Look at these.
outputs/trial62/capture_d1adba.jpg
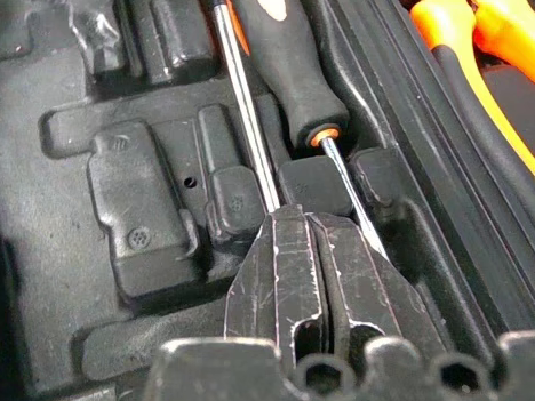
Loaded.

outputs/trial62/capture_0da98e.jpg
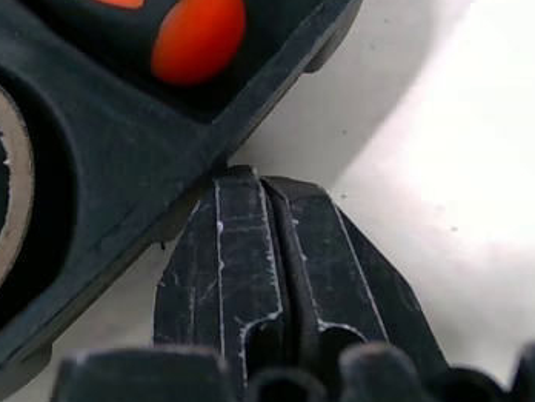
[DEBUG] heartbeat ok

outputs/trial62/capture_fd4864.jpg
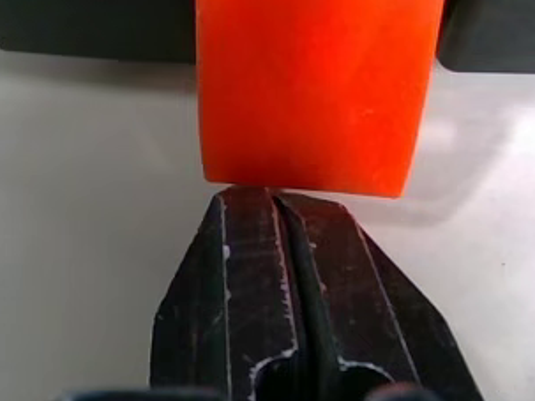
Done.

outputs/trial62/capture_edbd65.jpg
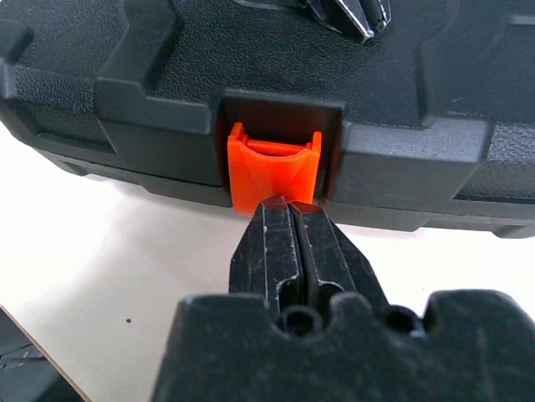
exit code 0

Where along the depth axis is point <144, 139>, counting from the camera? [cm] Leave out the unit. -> 10
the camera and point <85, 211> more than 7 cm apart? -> Yes.
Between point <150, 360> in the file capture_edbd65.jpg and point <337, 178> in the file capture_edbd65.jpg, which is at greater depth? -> point <150, 360> in the file capture_edbd65.jpg
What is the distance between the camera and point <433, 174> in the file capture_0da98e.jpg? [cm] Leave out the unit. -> 12
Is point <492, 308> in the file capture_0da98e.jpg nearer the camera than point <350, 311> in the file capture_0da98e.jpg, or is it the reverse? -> point <350, 311> in the file capture_0da98e.jpg
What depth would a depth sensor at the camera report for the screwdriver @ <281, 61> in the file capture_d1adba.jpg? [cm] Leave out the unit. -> 12
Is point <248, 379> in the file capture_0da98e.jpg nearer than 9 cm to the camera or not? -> Yes.
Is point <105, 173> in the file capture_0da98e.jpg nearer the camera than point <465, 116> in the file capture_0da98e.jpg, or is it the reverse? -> point <105, 173> in the file capture_0da98e.jpg
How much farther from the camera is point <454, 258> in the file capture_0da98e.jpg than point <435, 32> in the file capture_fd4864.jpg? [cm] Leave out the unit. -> 3
